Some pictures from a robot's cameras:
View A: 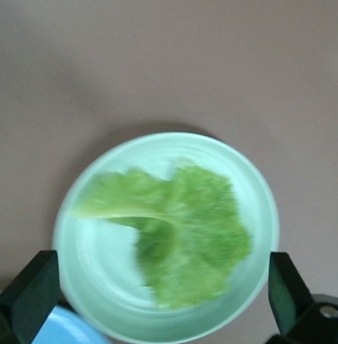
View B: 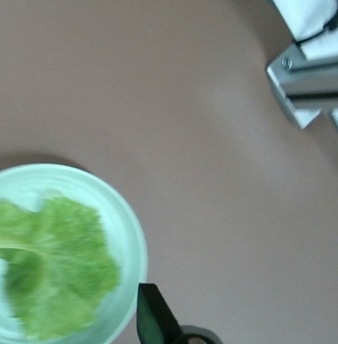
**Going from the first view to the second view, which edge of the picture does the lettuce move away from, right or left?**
right

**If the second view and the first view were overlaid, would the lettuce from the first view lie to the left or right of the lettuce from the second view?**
right

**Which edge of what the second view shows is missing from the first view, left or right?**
right

